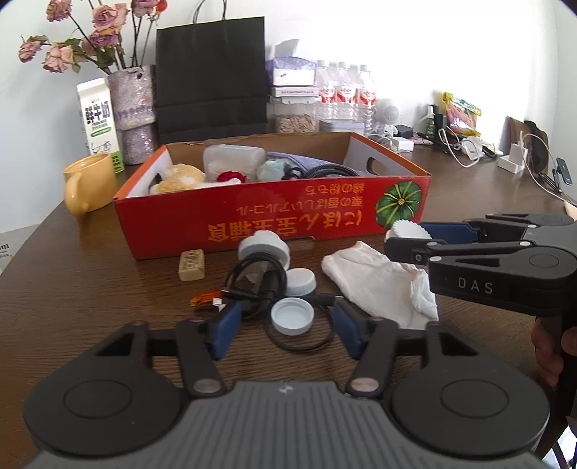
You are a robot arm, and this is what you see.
(1) Less than 17 centimetres from the camera: is that where point <325, 248> is? Answer in JSON.
Solution: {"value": false}
(2) What's the 3D distance point <465, 435> to point <259, 277>? Report lengths in centimeters. Answer in JSON.
Solution: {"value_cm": 18.2}
(3) Say the depth of point <430, 316>. Report lengths in centimeters. Answer in JSON.
Solution: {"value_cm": 17.9}
(4) Pick the nearer of point <344, 190> and point <259, 277>. Answer in JSON.
Solution: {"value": "point <259, 277>"}
(5) Would you say point <364, 74> lies more than 100 centimetres from where the camera is? Answer in JSON.
Solution: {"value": false}
